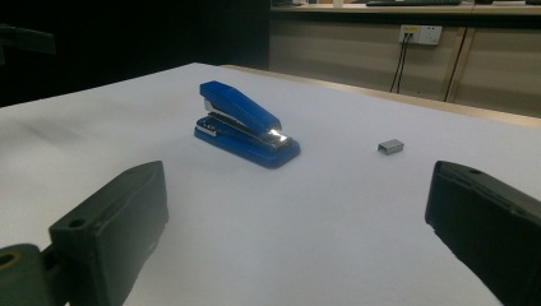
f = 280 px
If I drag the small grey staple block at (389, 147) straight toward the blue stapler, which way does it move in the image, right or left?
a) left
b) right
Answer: a) left
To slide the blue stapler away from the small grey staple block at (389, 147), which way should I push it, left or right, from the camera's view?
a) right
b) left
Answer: b) left
